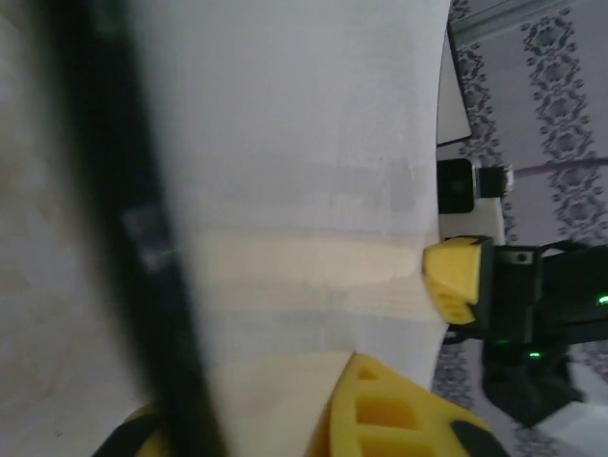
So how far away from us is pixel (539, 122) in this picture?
about 656 millimetres
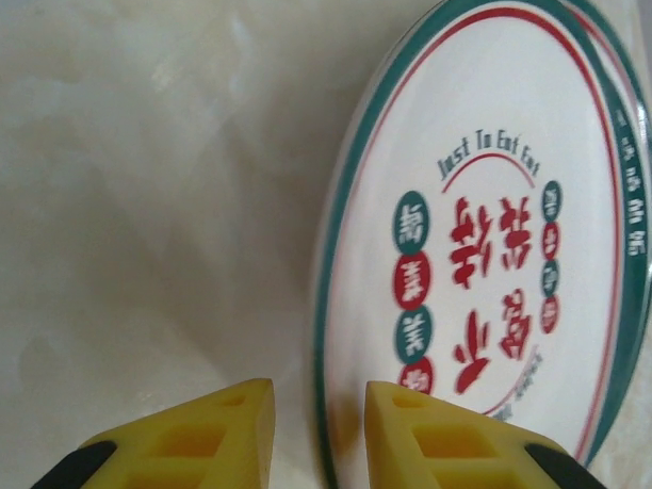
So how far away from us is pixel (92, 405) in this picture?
about 100 millimetres
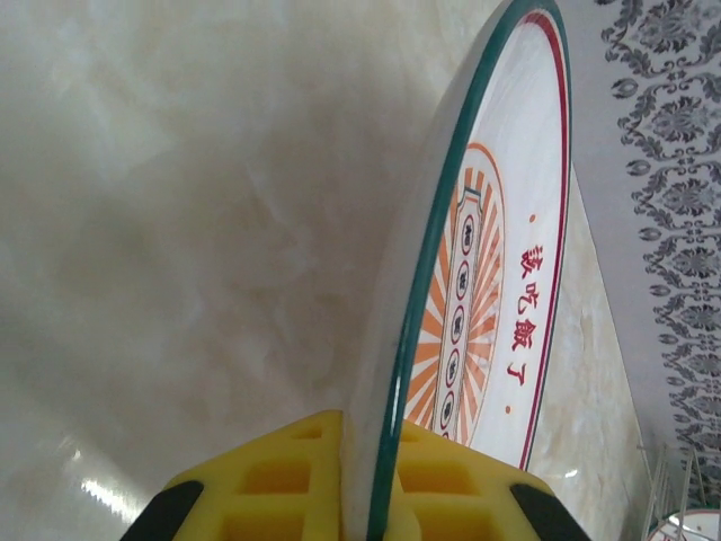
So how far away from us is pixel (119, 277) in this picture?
about 119 millimetres
